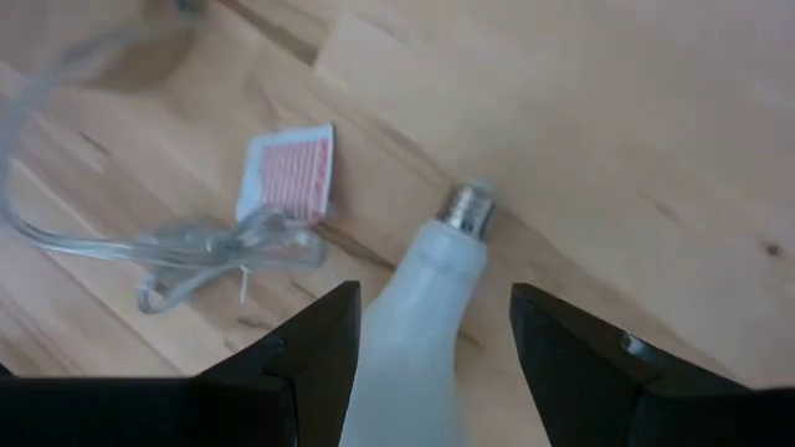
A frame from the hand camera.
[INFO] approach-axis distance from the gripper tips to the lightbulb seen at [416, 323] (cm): 3.3
